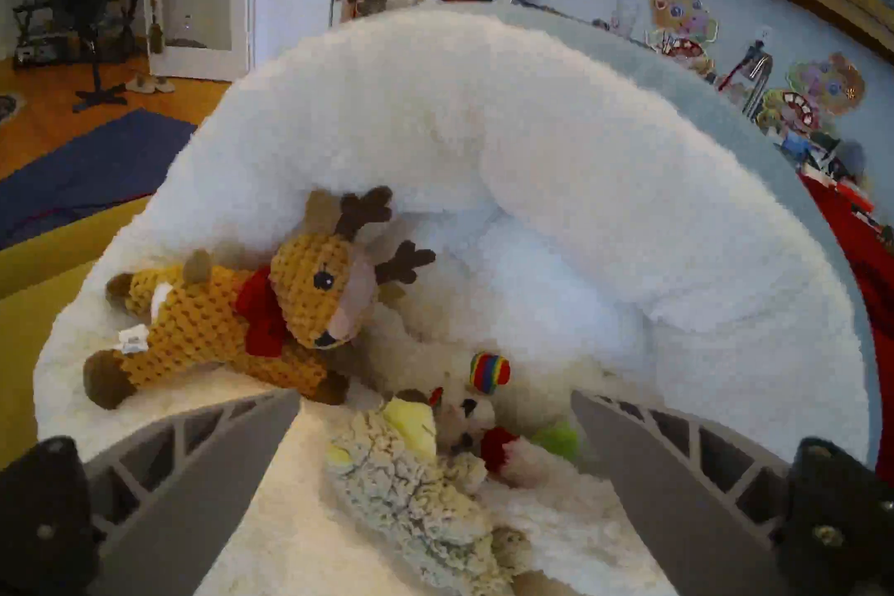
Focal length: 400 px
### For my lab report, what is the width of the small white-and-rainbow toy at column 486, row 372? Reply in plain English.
The physical width of the small white-and-rainbow toy at column 486, row 372 comes out to 32 mm.

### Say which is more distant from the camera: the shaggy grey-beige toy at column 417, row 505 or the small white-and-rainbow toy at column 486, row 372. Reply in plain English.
Comparing the shaggy grey-beige toy at column 417, row 505 with the small white-and-rainbow toy at column 486, row 372, the object at greater depth is the small white-and-rainbow toy.

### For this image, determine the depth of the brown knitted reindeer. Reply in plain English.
The camera's distance to the brown knitted reindeer comes out to 223 mm.

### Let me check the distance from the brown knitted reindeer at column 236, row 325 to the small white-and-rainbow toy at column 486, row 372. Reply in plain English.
The straight-line distance between the brown knitted reindeer and the small white-and-rainbow toy at column 486, row 372 is 180 mm.

